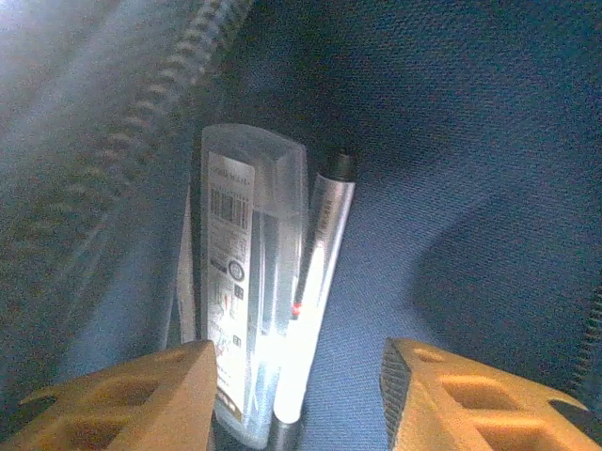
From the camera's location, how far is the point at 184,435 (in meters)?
0.072

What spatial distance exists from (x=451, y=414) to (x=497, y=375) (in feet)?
0.062

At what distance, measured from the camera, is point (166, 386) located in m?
0.068

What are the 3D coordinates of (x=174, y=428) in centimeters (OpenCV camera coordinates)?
(-2.2, 3.7, 6.6)

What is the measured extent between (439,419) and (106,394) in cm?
6.0

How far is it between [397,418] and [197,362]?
4.6 cm

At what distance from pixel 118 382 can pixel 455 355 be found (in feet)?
0.229

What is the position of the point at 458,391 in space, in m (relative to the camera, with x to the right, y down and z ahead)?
(0.031, 0.033, 0.072)

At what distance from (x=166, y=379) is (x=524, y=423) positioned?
62mm

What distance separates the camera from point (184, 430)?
0.234 feet

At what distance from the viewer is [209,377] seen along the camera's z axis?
8.8 centimetres

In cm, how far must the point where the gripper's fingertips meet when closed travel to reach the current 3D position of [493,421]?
4.7

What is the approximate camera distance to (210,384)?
0.089m

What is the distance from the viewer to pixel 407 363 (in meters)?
0.077

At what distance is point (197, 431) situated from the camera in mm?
80

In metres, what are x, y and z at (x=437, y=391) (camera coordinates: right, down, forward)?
(0.025, 0.030, 0.066)

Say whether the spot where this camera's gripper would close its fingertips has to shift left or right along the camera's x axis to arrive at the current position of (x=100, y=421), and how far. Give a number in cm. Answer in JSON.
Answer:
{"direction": "left", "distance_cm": 3.2}

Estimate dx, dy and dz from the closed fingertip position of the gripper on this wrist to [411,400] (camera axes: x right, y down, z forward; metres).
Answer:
(0.022, 0.001, -0.021)

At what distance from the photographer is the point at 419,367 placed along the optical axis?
0.074m

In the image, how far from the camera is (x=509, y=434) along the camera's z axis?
5.9 cm
